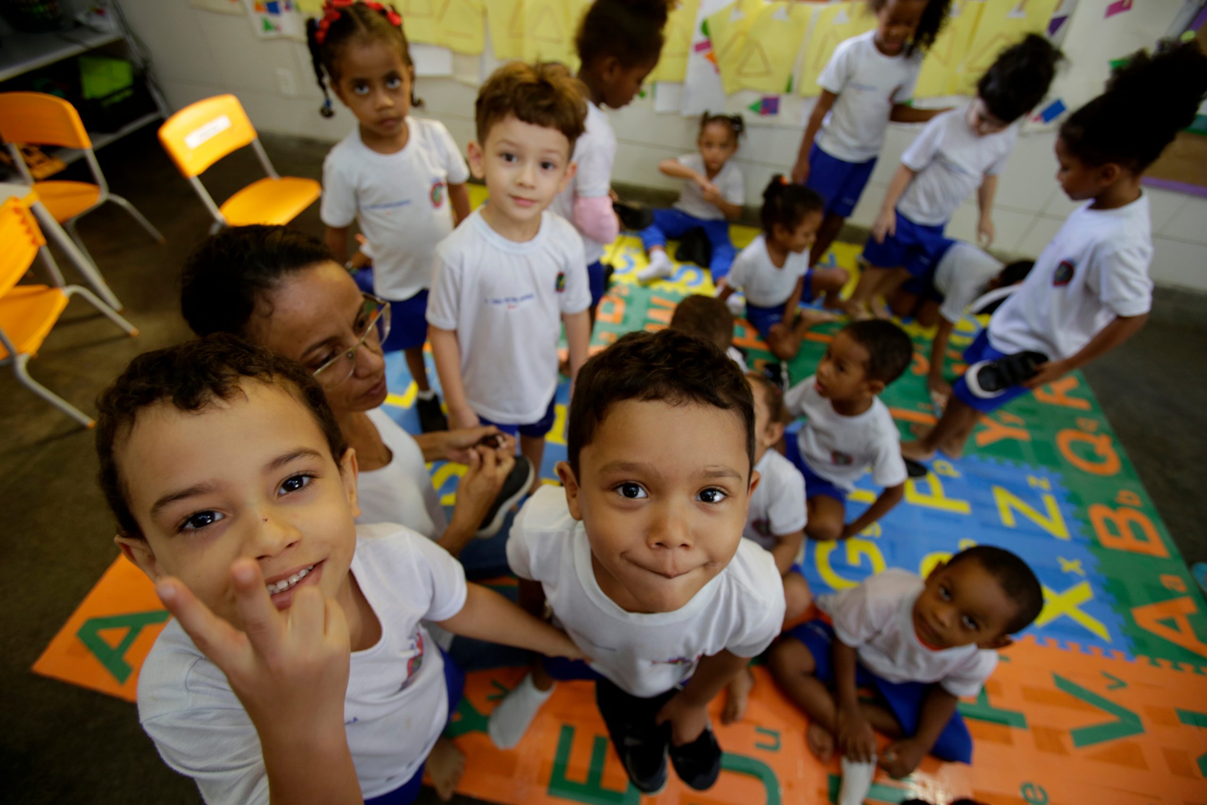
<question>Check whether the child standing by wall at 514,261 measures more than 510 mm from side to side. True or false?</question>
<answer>False.</answer>
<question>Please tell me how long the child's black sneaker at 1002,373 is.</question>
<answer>Approximately 178 mm.</answer>
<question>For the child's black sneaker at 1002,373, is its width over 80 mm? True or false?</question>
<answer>False.</answer>
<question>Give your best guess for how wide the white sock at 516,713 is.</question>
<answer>Approximately 59 mm.</answer>
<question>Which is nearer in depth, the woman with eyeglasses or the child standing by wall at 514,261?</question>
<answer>The woman with eyeglasses.</answer>
